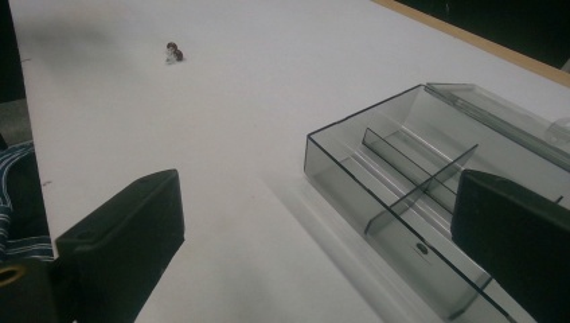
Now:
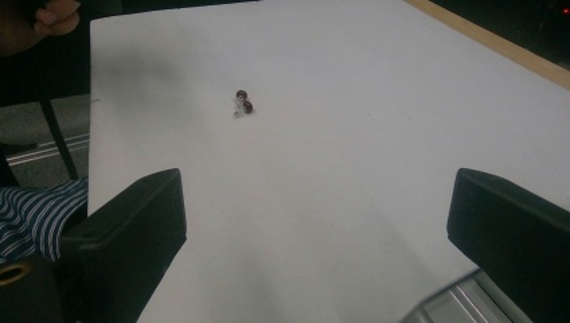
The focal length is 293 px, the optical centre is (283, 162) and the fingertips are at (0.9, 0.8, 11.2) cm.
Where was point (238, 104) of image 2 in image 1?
[168, 54]
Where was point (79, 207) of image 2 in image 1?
[19, 159]
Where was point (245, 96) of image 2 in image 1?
[175, 47]
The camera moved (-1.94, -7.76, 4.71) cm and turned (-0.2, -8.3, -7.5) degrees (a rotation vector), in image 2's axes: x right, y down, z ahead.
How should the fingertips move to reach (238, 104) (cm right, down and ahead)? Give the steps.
Match in image 1: (168, 54)
Lens distortion: small
Corrected for the turn = (168, 54) rotated by (0.2, 8.3, 7.5) degrees = (229, 46)
Parallax in y = 46 - 104 = -58 px
Pixels from centre = 46 - 162 = -116 px
Depth = (focal length * move down - pixels from centre * move ahead) / parallax = (293 * (-7.76) - (-116) * 4.71) / (-58) = (-2273.68 - (-546.36)) / (-58) = -1727.32 / (-58) = 29.8 cm
Right of the camera = (x - centre x) * depth / focal length = (238 - 283) * 29.8 / 293 = -4.6 cm
Down from the camera = (y - centre y) * depth / focal length = (104 - 162) * 29.8 / 293 = -5.9 cm
From the fingertips = (right, down, depth) - fingertips = (-4.6, -5.9, 29.8) - (0.9, 0.8, 11.2) = (-5.5, -6.7, 18.6) cm
Between the fingers? no
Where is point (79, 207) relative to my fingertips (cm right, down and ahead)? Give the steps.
Match in image 1: (19, 159)
Lens distortion: small
Corrected for the turn = (19, 159) rotated by (0.2, 8.3, 7.5) degrees = (90, 130)
Parallax in y = 130 - 207 = -77 px
Pixels from centre = 130 - 162 = -32 px
Depth = (focal length * move down - pixels from centre * move ahead) / parallax = (293 * (-7.76) - (-32) * 4.71) / (-77) = (-2273.68 - (-150.72)) / (-77) = -2122.96 / (-77) = 27.6 cm
Right of the camera ≈ -19.5 cm
Down from the camera ≈ 4.3 cm
From the fingertips = (right, down, depth) - fingertips = (-19.5, 4.3, 27.6) - (0.9, 0.8, 11.2) = (-20.4, 3.5, 16.4) cm
Between the fingers? no
